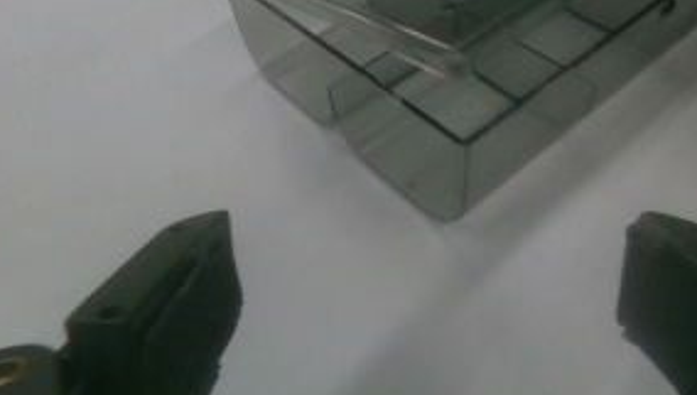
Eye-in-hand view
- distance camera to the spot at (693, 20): 19.6 cm
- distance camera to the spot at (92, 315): 6.6 cm
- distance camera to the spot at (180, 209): 18.8 cm
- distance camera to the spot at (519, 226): 16.8 cm
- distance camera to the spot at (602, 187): 17.4 cm
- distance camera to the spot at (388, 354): 14.8 cm
